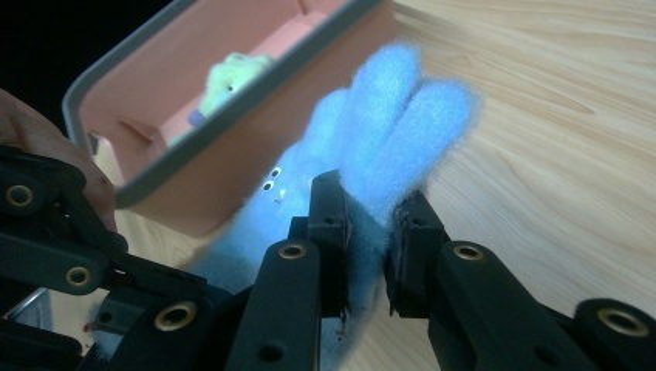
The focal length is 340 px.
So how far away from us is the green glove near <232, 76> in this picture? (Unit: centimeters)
28.7 cm.
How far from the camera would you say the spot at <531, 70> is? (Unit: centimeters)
24.7 cm.
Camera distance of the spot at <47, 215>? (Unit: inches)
3.0 in.
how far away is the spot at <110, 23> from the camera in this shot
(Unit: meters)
0.491 m.
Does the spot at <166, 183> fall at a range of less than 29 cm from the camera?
Yes.
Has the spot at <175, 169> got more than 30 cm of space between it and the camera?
No.
